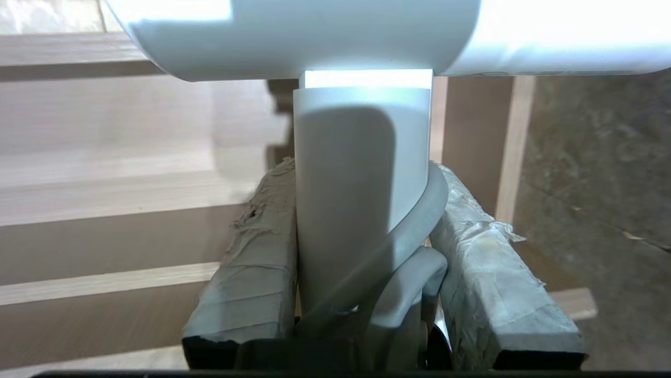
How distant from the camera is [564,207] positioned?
0.41 metres

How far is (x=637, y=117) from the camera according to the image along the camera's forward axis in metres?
0.31

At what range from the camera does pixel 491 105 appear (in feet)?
1.05

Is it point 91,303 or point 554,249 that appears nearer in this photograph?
point 91,303

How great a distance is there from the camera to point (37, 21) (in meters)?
0.53

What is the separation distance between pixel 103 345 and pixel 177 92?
236mm

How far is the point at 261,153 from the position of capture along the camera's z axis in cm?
39.4

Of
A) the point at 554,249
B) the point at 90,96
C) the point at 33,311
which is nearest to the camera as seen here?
the point at 33,311

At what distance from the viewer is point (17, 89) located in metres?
0.34

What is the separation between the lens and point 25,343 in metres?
0.25

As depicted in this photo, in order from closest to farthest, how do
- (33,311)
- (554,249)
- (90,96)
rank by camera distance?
(33,311) → (90,96) → (554,249)

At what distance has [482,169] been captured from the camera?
34.8 cm

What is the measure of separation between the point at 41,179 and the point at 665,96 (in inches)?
23.04

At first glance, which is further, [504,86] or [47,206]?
[47,206]

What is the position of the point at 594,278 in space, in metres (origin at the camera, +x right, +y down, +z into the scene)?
(0.275, 0.095, 0.372)

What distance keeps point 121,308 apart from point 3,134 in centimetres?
22.6

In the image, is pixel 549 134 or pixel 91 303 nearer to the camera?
pixel 91 303

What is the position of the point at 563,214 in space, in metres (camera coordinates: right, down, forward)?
(0.264, 0.030, 0.407)

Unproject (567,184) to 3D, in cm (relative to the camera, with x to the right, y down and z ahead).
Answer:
(26.2, -0.5, 39.7)

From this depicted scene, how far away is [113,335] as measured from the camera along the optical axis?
0.26 meters

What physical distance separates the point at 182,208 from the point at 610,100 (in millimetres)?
453

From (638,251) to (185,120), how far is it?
45.6 centimetres

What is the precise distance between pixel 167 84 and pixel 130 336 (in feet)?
0.77
